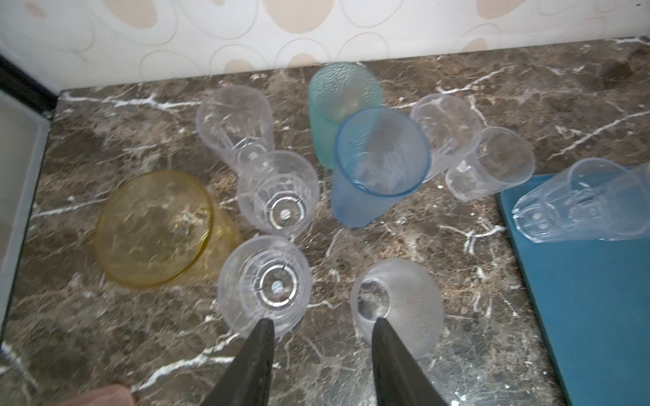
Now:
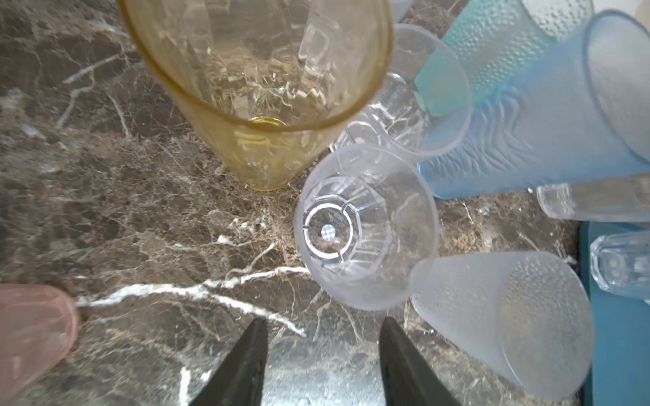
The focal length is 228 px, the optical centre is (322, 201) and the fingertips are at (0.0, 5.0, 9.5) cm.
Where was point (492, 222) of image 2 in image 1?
[412, 226]
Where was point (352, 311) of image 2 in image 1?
[312, 337]
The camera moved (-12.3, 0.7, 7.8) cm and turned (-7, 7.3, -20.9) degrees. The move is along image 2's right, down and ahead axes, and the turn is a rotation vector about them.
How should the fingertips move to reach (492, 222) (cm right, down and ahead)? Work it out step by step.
In image 1: (412, 226)
Lens distortion: small
Without the rotation = (412, 226) rotated by (7, -7.3, 20.9) degrees = (371, 222)
Disparity in x = 371 - 492 = -121 px
Pixels from centre = 371 - 322 = 49 px
Depth = (focal length * move right - pixels from centre * move ahead) / disparity = (228 * (-12.3) - 49 * 7.8) / (-121) = (-2804.4 - 382.2) / (-121) = -3186.6 / (-121) = 26.3 cm
Right of the camera ≈ 19.7 cm
Down from the camera ≈ 2.3 cm
Offset = (right, down, depth) - fingertips = (19.7, 2.3, 26.3) - (0.0, 5.0, 9.5) = (19.7, -2.7, 16.8) cm
Between the fingers? no
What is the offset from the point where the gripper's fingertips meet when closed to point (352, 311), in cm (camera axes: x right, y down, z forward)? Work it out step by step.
In image 1: (312, 337)
Lens distortion: small
Without the rotation = (312, 337) rotated by (7, -7.3, 20.9) degrees = (243, 288)
Disparity in x = 243 - 352 = -109 px
Pixels from centre = 243 - 322 = -79 px
Depth = (focal length * move right - pixels from centre * move ahead) / disparity = (228 * (-12.3) - (-79) * 7.8) / (-109) = (-2804.4 - (-616.2)) / (-109) = -2188.2 / (-109) = 20.1 cm
Right of the camera ≈ 2.6 cm
Down from the camera ≈ 9.0 cm
Offset = (right, down, depth) - fingertips = (2.6, 9.0, 20.1) - (0.0, 5.0, 9.5) = (2.6, 4.0, 10.6) cm
Between the fingers? no
